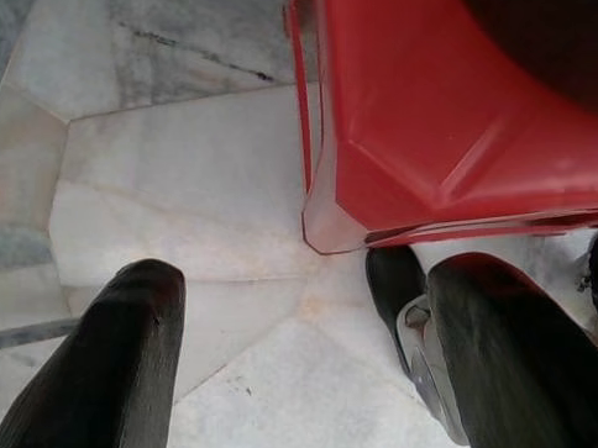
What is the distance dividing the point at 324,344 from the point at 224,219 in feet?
0.67

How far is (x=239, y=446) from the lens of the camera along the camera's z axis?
0.64 m

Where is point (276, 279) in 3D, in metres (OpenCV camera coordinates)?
(-0.029, 0.071, 0.637)

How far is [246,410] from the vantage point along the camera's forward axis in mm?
641

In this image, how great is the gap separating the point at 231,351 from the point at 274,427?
0.375 ft

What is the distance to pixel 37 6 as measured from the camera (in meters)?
0.64

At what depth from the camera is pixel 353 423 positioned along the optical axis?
635 millimetres

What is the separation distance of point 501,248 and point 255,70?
0.37 metres

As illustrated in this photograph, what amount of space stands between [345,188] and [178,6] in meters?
0.51

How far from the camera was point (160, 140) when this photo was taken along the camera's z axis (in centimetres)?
63.8

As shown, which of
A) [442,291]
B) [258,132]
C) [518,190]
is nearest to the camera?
[442,291]

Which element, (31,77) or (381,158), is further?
(31,77)

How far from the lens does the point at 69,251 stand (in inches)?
25.45

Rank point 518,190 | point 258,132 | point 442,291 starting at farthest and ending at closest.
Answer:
point 258,132
point 518,190
point 442,291

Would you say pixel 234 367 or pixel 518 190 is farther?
pixel 234 367

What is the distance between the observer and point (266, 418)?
640 millimetres

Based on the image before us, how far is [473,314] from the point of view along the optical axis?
86mm

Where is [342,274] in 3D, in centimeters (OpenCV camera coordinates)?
(5.5, 6.4, 63.3)

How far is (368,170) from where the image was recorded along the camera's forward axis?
203mm

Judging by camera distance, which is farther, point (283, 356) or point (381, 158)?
point (283, 356)

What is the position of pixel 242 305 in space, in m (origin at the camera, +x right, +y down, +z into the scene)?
(-0.072, 0.105, 0.640)

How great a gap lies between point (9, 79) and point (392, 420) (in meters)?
0.66
